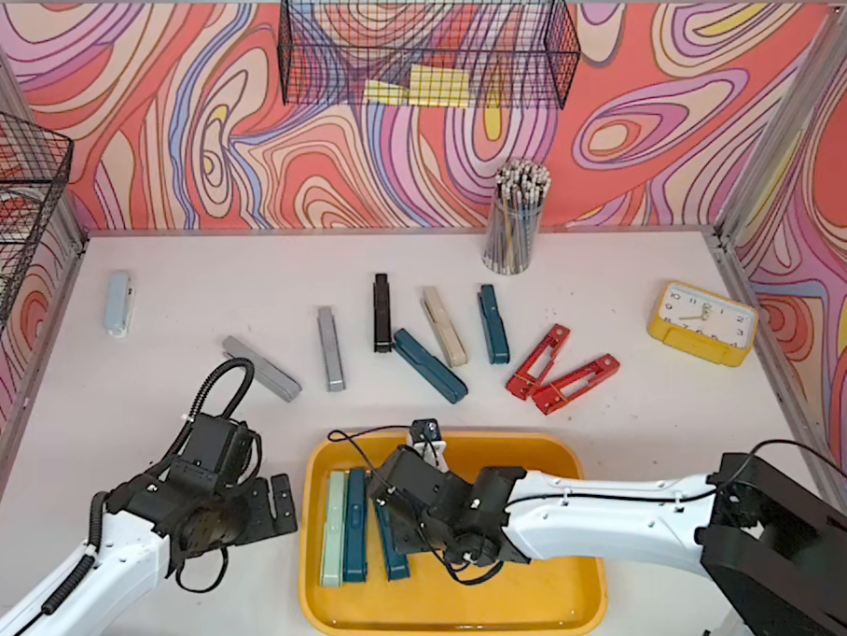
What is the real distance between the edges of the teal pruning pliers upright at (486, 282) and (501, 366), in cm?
14.9
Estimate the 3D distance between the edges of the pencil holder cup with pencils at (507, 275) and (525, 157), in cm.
20.1
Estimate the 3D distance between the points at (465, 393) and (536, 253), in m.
0.325
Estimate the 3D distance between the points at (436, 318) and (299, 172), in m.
0.348
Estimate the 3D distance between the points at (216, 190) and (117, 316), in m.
0.282
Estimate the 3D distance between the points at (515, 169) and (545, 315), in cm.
24.1
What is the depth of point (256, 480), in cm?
77.2
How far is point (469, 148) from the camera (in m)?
1.148
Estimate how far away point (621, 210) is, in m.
1.251
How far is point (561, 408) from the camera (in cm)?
99.7
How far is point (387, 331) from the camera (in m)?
1.060
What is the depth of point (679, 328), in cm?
106.2
